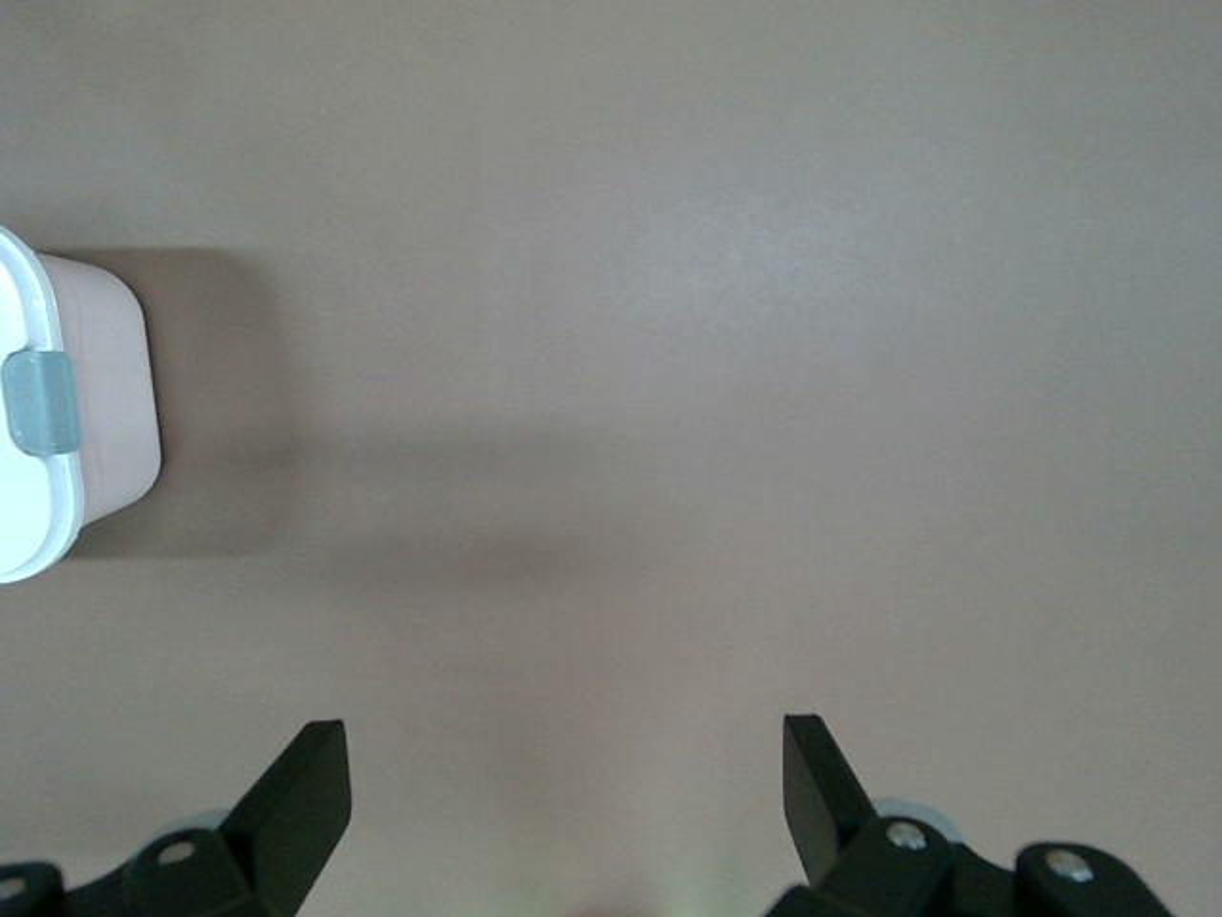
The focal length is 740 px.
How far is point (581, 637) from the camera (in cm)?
64.0
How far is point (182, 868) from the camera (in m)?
0.100
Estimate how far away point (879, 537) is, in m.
0.619
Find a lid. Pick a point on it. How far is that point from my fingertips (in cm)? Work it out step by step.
Where the fingertips would meet: at (566, 730), depth ≈ 16.4 cm
Lid: at (41, 430), depth ≈ 45.5 cm
Forward = object depth - fingertip depth = 45.5 - 16.4 = 29.1 cm
Right of the fingertips ≈ -34.7 cm
Down from the fingertips ≈ -7.9 cm
Straight-line distance = sqrt(forward^2 + right^2 + down^2) = sqrt(29.1^2 + (-34.7)^2 + (-7.9)^2) = 46.0 cm
